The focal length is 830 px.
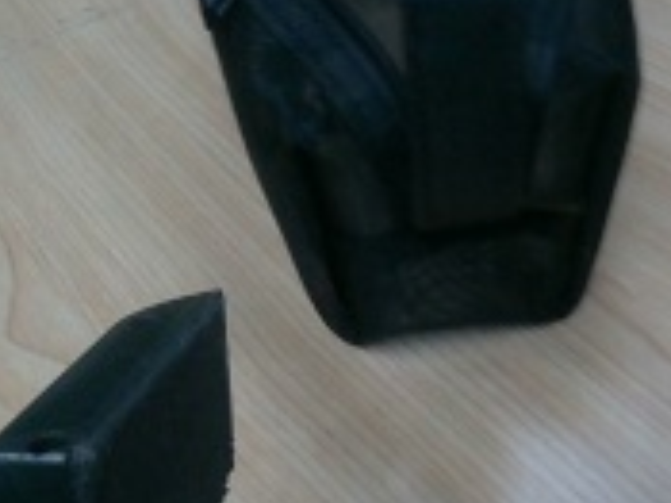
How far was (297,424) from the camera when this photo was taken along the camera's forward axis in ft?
0.560

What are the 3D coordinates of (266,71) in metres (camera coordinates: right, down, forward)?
(-0.011, -0.030, 0.147)

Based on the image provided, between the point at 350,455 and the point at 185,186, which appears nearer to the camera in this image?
the point at 350,455

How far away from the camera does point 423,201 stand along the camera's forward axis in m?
0.144

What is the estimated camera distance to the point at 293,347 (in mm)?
185

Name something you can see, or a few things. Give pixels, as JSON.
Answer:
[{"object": "black mesh pouch", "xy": [435, 101]}]

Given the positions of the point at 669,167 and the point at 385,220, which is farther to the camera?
the point at 669,167

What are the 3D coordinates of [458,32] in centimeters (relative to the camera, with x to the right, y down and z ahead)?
(1.8, -3.2, 12.3)

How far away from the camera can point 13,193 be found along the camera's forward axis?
23.6 centimetres

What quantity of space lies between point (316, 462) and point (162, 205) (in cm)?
9.1

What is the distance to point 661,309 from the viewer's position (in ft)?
0.580

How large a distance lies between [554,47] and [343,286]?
0.200ft

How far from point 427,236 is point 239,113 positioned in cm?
4.1

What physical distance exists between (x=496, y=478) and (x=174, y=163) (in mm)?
129

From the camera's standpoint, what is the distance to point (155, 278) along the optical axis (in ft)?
0.675

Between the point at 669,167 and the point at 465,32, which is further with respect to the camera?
the point at 669,167

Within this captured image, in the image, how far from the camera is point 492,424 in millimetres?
163

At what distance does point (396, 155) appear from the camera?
0.464 feet
